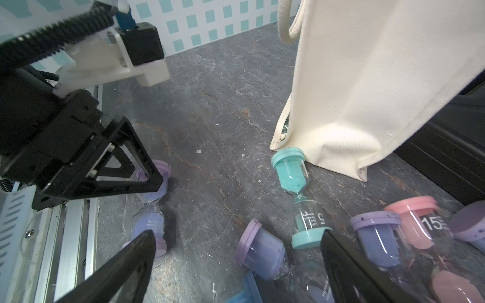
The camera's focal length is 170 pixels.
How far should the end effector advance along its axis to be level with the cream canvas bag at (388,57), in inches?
about 3.7 inches
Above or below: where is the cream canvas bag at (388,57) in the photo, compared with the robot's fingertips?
above
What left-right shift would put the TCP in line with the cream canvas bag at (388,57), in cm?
right 12.2 centimeters
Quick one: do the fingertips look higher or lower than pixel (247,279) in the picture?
higher
